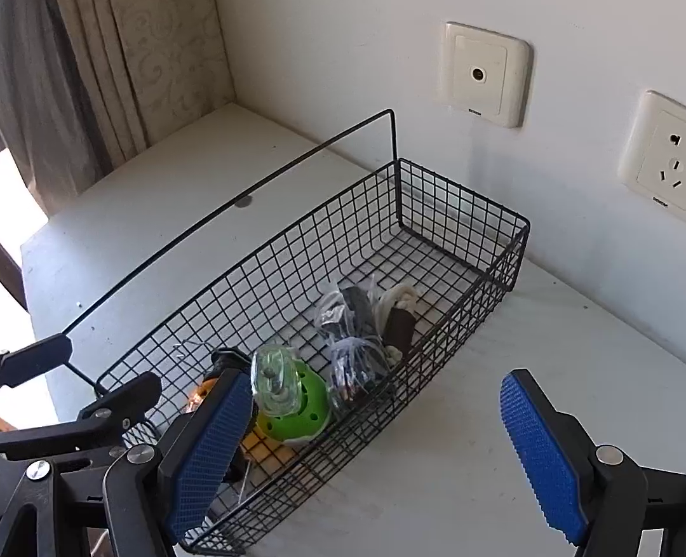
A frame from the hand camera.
**Question:** The surface at (470, 419) from the surface at (286, 454), distance?
**Answer:** 15.0 cm

**Question:** Estimate the camera's range to the surface at (503, 50).
**Answer:** 25.9 cm

**Question:** Tell me how far into the scene the surface at (150, 317) sits, measured from the camera.
**Answer:** 39.6 cm

**Question:** What's the z-distance of the surface at (286, 454) from the camera?
**Answer:** 29.2 cm

